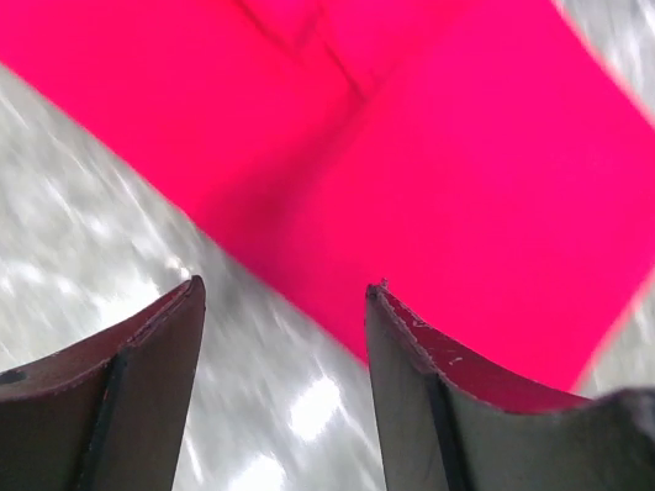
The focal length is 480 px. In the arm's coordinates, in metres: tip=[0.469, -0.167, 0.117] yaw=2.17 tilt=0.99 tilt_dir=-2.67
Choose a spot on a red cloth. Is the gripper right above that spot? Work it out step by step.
Red cloth: at (484, 174)
Going straight down, the gripper lands at: (255, 289)
Gap right in the picture ≈ 0.122 m
Gap up in the picture ≈ 0.063 m
Picture right, in the arm's axes = (cos(yaw), sin(yaw)) = (cos(2.17), sin(2.17)) = (-0.564, 0.826)
Picture up, in the arm's axes = (-sin(yaw), cos(yaw)) = (-0.826, -0.564)
Move = gap right × picture right + gap up × picture up = 0.122 × (-0.564, 0.826) + 0.063 × (-0.826, -0.564) = (-0.121, 0.065) m
New position = tip + move = (0.469, -0.167) + (-0.121, 0.065) = (0.348, -0.102) m
Distance to move = √((-0.121)² + 0.065²) = 0.137 m
Lined up (within 0.02 m)? 0.137 ≥ 0.02, so no
